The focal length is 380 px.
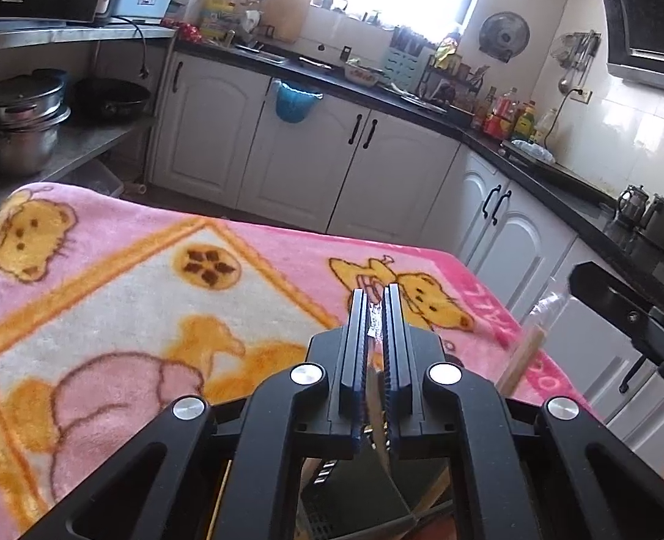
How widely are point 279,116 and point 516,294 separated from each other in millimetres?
1050

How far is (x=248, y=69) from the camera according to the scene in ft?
4.161

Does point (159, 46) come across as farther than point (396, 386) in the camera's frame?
Yes

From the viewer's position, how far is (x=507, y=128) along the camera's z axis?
5.207 feet

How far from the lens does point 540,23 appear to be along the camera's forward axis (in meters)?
1.579

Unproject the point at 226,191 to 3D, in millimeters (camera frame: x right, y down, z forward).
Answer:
(-457, -325, 1552)

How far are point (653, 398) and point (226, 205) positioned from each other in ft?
5.296

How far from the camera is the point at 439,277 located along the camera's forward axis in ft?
2.147

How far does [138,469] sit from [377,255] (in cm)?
60.5

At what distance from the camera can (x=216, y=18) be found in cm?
146.8

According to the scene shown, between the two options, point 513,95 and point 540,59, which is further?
point 540,59

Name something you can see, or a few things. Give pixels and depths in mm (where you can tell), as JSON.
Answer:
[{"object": "pink bear-print blanket", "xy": [85, 313], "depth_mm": 331}, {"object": "thin wooden chopstick", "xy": [373, 411]}, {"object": "holder", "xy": [347, 502], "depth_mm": 220}]

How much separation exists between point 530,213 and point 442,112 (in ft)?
2.850

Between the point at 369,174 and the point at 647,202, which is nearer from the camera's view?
the point at 647,202

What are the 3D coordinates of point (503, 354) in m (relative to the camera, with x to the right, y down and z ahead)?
(0.248, 0.133, 0.509)

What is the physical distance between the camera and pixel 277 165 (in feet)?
4.891

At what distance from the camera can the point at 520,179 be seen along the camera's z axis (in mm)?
1022

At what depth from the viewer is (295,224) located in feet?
5.421
